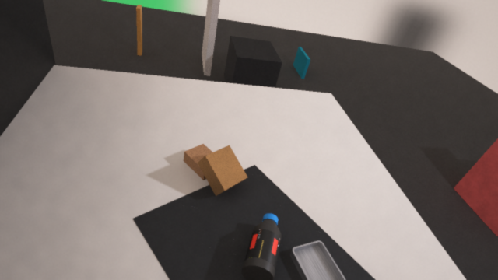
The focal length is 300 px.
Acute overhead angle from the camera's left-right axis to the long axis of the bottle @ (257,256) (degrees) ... 76
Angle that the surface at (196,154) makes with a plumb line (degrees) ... 90
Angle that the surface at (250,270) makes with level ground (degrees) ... 90
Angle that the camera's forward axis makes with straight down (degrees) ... 53
